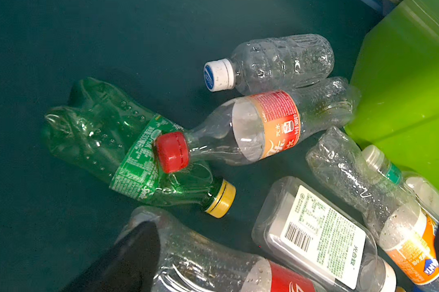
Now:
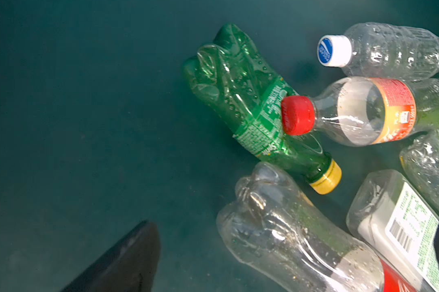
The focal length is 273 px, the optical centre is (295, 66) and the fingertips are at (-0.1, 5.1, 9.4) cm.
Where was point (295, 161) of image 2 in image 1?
[179, 195]
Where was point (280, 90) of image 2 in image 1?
[153, 130]
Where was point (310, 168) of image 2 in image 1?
[200, 196]
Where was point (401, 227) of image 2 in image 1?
[297, 229]
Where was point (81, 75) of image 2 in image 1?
out of view
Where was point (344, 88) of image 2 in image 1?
[224, 112]
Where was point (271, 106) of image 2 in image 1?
[140, 150]
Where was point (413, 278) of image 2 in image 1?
[314, 273]
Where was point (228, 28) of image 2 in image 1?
[80, 84]
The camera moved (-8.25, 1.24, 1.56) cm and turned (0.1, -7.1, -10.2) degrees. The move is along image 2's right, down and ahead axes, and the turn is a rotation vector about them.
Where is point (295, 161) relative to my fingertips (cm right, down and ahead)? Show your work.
In image 1: (179, 195)
Lens distortion: small
Without the rotation = (179, 195) rotated by (-0.1, 7.1, 10.2) degrees = (197, 171)
Shift in x = 197 - 295 = -98 px
Pixels from centre = 197 - 295 = -98 px
Depth = (focal length * move right - pixels from centre * move ahead) / shift = (273 * (-8.25) - (-98) * 1.56) / (-98) = (-2252.25 - (-152.88)) / (-98) = -2099.37 / (-98) = 21.4 cm
Right of the camera ~ 0.1 cm
Down from the camera ~ 6.9 cm
From the fingertips = (right, down, depth) - fingertips = (0.1, 6.9, 21.4) - (-0.1, 5.1, 9.4) = (0.2, 1.8, 12.0) cm
Is that point where the fingertips would close? no
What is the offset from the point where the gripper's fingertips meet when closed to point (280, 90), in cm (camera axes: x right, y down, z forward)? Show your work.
In image 1: (153, 130)
Lens distortion: small
Without the rotation = (153, 130) rotated by (-0.1, 7.1, 10.2) degrees = (185, 105)
Shift in x = 185 - 280 = -95 px
Pixels from centre = 185 - 295 = -110 px
Depth = (focal length * move right - pixels from centre * move ahead) / shift = (273 * (-8.25) - (-110) * 1.56) / (-95) = (-2252.25 - (-171.6)) / (-95) = -2080.65 / (-95) = 21.9 cm
Right of the camera = (x - centre x) * depth / focal length = (280 - 295) * 21.9 / 273 = -1.2 cm
Down from the camera = (y - centre y) * depth / focal length = (90 - 66) * 21.9 / 273 = 1.9 cm
From the fingertips = (right, down, depth) - fingertips = (-1.2, 1.9, 21.9) - (-0.1, 5.1, 9.4) = (-1.1, -3.2, 12.5) cm
Is that point where the fingertips would close? no
